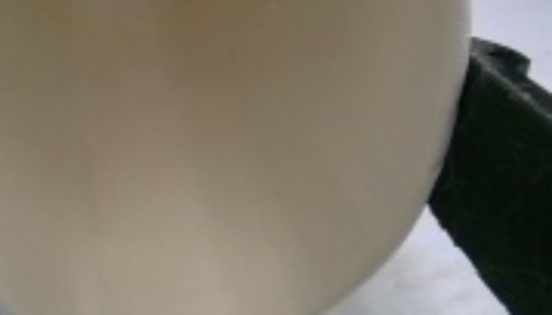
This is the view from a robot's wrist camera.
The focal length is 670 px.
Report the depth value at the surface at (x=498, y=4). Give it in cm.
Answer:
41.8 centimeters
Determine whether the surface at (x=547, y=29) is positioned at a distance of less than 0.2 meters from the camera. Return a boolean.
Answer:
false
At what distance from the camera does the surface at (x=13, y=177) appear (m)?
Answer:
0.107 meters
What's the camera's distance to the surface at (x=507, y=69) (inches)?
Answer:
4.2 inches
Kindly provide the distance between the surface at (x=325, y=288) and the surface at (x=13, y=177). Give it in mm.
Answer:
57 millimeters
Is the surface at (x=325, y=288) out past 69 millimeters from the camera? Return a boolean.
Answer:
true
